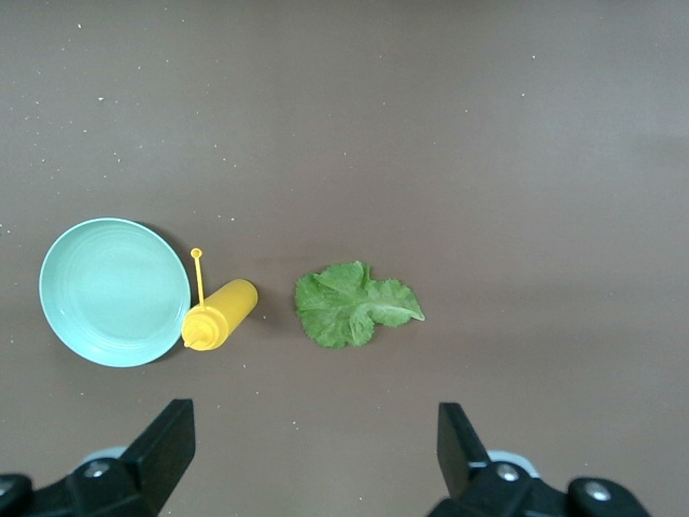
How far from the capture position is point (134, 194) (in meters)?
0.542

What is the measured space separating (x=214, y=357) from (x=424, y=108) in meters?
0.431

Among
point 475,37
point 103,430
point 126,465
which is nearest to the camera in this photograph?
point 126,465

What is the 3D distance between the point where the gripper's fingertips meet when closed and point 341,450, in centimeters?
47.5

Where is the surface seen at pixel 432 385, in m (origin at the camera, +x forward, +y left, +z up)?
(0.572, -0.117, -0.171)

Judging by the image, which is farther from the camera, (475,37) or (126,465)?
(475,37)

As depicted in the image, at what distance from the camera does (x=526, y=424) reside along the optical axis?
578 millimetres

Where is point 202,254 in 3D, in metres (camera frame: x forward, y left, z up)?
(0.551, 0.191, 0.008)

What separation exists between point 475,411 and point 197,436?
0.394 meters

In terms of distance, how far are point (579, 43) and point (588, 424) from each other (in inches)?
19.78

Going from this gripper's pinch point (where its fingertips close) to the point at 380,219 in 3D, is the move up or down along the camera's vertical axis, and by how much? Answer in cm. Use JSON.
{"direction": "up", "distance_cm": 11.3}

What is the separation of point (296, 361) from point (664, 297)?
1.640ft

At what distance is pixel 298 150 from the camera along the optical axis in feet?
1.735

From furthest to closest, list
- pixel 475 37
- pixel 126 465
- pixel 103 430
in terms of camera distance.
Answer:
pixel 103 430, pixel 475 37, pixel 126 465

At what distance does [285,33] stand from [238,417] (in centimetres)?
51.2

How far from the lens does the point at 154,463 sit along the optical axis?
0.119m

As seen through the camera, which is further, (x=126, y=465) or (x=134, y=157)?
(x=134, y=157)

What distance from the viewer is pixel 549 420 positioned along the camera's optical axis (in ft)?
1.890

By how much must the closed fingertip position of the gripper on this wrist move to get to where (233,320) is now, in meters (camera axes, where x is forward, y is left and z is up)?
(0.280, 0.111, -0.004)

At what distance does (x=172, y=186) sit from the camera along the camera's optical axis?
0.539 meters

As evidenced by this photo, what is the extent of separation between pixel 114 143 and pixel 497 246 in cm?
51.3

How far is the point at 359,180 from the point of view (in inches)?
21.00

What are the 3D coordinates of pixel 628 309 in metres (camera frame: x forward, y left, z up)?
(0.551, -0.375, -0.066)

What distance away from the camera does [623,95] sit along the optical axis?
512 millimetres

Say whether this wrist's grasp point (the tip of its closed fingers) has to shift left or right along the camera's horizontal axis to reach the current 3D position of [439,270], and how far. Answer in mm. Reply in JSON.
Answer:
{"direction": "right", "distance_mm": 132}

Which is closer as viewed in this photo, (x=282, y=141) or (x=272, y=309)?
(x=282, y=141)

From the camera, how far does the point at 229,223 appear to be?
1.787 feet
